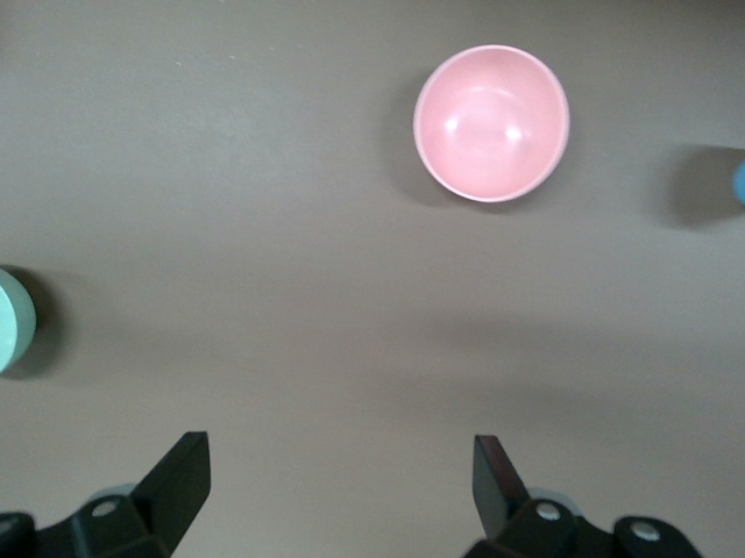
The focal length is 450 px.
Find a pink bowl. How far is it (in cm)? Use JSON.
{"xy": [491, 122], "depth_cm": 44.3}
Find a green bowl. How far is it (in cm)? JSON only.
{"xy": [15, 321], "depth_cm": 46.1}
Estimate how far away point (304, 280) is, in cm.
48.8
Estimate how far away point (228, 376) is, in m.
0.51
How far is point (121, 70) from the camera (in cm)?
46.9
